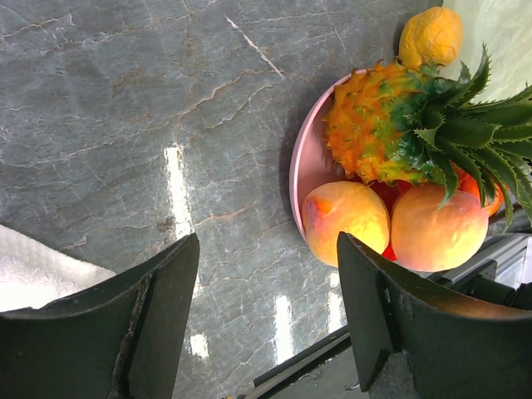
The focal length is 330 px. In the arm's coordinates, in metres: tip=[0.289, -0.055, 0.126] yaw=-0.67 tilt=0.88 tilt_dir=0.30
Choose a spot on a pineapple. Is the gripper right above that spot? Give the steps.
Pineapple: pixel (401, 124)
Where the gripper would land: (179, 200)
Offset right in the picture ≈ 0.123 m
Offset up in the picture ≈ 0.056 m
Picture right, in the arm's axes = (cos(yaw), sin(yaw)) = (cos(-0.67), sin(-0.67)) = (0.784, -0.621)
Picture up, in the arm's axes = (-sin(yaw), cos(yaw)) = (0.621, 0.784)
Move = offset right × picture right + offset up × picture up = 0.123 × (0.784, -0.621) + 0.056 × (0.621, 0.784) = (0.131, -0.032) m
Target = tip + move = (0.289, -0.055) + (0.131, -0.032) = (0.420, -0.087) m
Length of the move = √(0.131² + (-0.032)²) = 0.135 m
Lined up (within 0.02 m)? 0.135 ≥ 0.02, so no
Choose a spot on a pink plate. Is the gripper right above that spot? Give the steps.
Pink plate: pixel (312, 169)
Where the gripper would land: (179, 200)
Offset right in the picture ≈ 0.130 m
Offset up in the picture ≈ 0.016 m
Picture right, in the arm's axes = (cos(yaw), sin(yaw)) = (cos(-0.67), sin(-0.67)) = (0.784, -0.621)
Picture up, in the arm's axes = (-sin(yaw), cos(yaw)) = (0.621, 0.784)
Move = offset right × picture right + offset up × picture up = 0.130 × (0.784, -0.621) + 0.016 × (0.621, 0.784) = (0.112, -0.068) m
Target = tip + move = (0.289, -0.055) + (0.112, -0.068) = (0.401, -0.123) m
Length of the move = √(0.112² + (-0.068)²) = 0.131 m
Lined up (within 0.02 m)? 0.131 ≥ 0.02, so no
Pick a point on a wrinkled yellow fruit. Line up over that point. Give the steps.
Wrinkled yellow fruit: pixel (433, 33)
Where the gripper would land: (179, 200)
Offset right in the picture ≈ 0.249 m
Offset up in the picture ≈ 0.149 m
Picture right, in the arm's axes = (cos(yaw), sin(yaw)) = (cos(-0.67), sin(-0.67)) = (0.784, -0.621)
Picture up, in the arm's axes = (-sin(yaw), cos(yaw)) = (0.621, 0.784)
Move = offset right × picture right + offset up × picture up = 0.249 × (0.784, -0.621) + 0.149 × (0.621, 0.784) = (0.288, -0.038) m
Target = tip + move = (0.289, -0.055) + (0.288, -0.038) = (0.577, -0.093) m
Length of the move = √(0.288² + (-0.038)²) = 0.290 m
Lined up before the move (within 0.02 m)? 0.290 ≥ 0.02, so no
